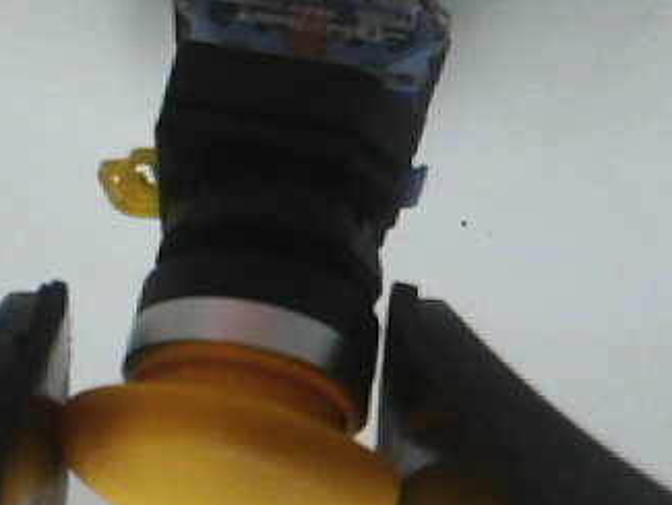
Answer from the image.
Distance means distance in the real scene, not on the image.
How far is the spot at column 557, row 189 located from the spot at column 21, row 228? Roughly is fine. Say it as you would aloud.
Four inches.
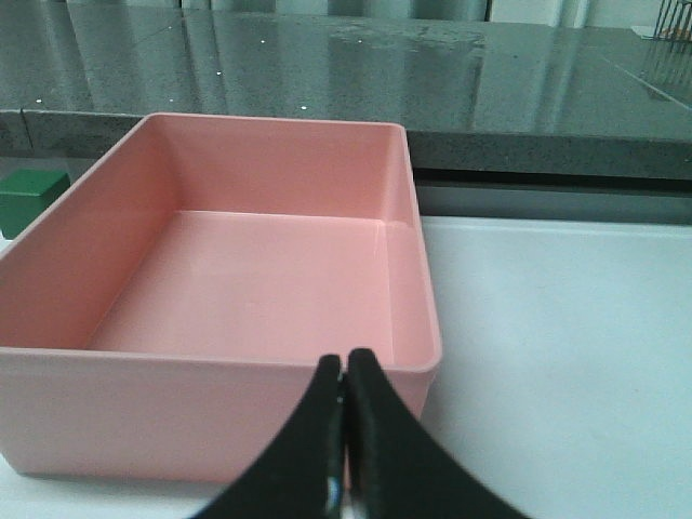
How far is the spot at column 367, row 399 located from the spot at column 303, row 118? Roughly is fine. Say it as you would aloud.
Eighteen inches.
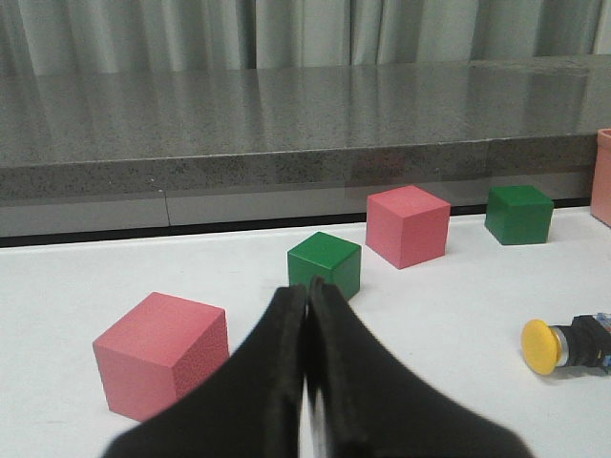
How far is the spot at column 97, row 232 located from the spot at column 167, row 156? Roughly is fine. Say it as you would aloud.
Five inches.
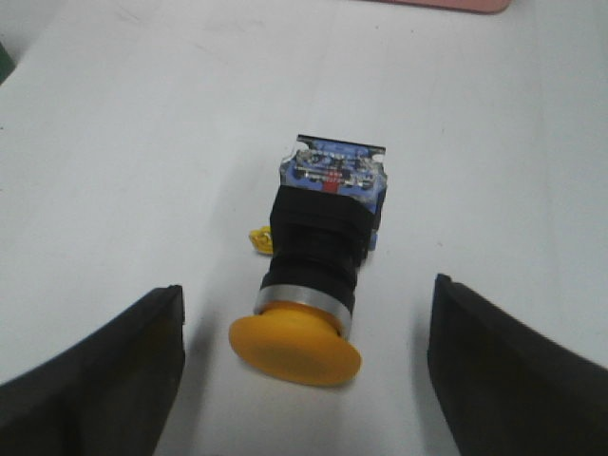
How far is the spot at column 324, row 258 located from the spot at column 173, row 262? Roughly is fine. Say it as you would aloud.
Two inches.
